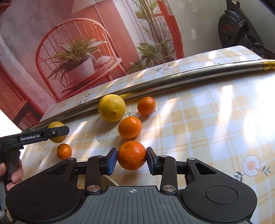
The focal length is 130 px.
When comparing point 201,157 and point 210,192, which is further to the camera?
point 201,157

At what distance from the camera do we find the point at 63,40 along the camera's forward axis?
46.5 centimetres

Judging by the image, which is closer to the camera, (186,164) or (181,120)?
(186,164)

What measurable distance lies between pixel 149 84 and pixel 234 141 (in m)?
0.194

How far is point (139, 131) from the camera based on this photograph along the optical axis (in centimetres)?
20.8

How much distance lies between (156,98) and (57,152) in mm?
243

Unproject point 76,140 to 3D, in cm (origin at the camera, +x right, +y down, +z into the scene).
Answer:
(-13.2, 4.7, 28.5)

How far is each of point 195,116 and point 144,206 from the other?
0.184 metres

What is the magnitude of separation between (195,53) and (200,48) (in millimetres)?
89

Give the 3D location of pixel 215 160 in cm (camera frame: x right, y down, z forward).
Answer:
(11.0, 5.3, 13.6)

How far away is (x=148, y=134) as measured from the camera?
213 mm

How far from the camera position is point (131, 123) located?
0.667 feet

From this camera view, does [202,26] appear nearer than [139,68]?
No

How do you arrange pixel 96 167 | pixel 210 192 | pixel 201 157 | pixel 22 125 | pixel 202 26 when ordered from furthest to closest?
pixel 202 26 → pixel 22 125 → pixel 201 157 → pixel 96 167 → pixel 210 192

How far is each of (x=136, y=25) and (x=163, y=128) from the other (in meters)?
0.674

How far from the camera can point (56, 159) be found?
269mm

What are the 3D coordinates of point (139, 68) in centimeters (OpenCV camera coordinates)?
(5.1, -32.6, 76.1)

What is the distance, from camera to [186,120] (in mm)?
198

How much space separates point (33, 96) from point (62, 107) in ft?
0.873

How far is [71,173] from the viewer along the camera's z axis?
0.229ft

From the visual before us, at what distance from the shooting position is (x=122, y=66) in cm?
70.2

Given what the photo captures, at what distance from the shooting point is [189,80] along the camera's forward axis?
0.769 ft

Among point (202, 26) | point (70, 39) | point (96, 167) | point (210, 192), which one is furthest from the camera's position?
point (202, 26)
